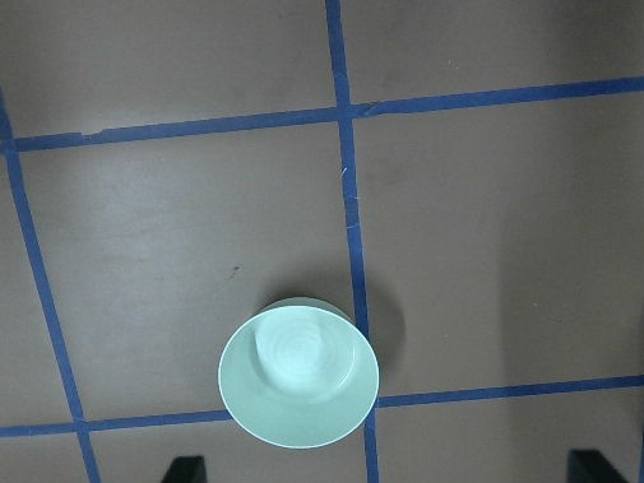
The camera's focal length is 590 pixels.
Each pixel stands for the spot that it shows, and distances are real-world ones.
- distance between point x=551, y=126 and point x=157, y=241: 29.8 centimetres
- viewer distance to point x=563, y=226: 43.6 centimetres
- lens-to-point x=124, y=242 distance: 44.8 centimetres
- straight-line distance point x=554, y=398 to point x=563, y=226: 14.7 centimetres
